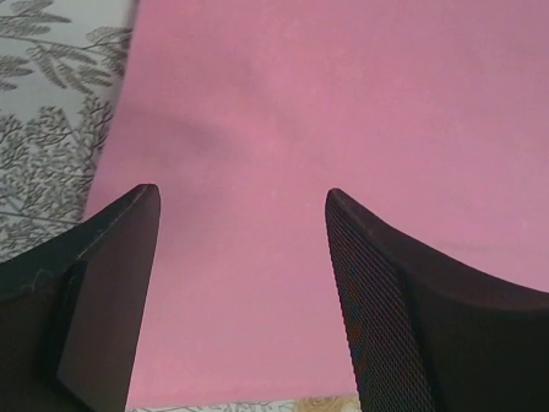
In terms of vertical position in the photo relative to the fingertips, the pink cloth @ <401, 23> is further up.
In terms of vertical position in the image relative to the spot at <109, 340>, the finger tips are further up.
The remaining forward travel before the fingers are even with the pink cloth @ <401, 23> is 8.9 centimeters.
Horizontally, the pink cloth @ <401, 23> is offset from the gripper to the right.
